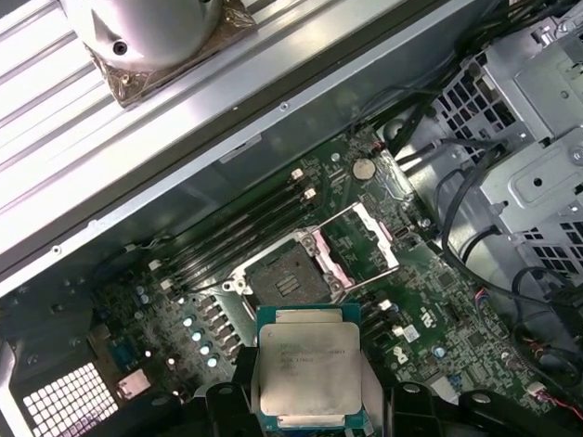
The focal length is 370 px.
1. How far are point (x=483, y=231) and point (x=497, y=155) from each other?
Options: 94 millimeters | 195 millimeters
94 millimeters
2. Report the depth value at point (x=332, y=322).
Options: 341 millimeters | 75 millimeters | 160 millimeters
160 millimeters
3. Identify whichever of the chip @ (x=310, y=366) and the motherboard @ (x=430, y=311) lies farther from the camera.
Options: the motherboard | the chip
the motherboard
